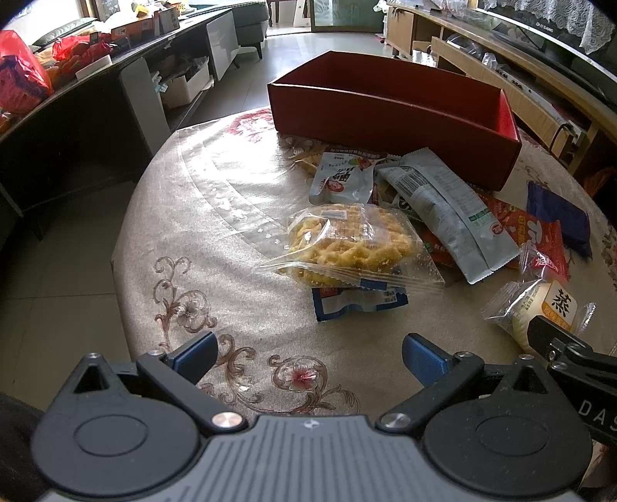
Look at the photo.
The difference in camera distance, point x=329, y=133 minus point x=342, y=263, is 144 mm.
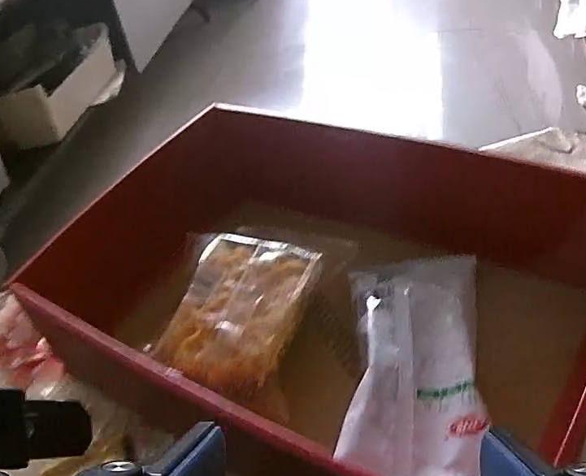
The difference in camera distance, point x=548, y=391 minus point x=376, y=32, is -1085 mm.
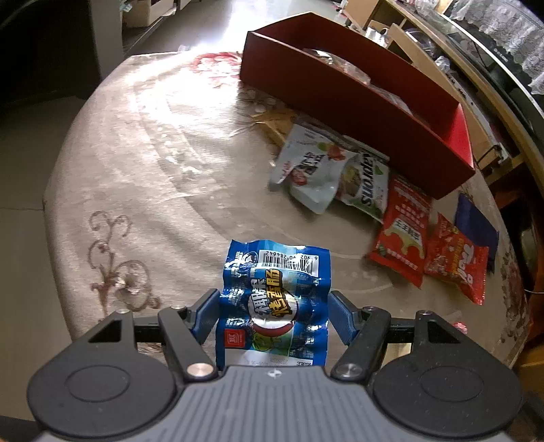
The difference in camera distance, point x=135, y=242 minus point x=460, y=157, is -30 mm.
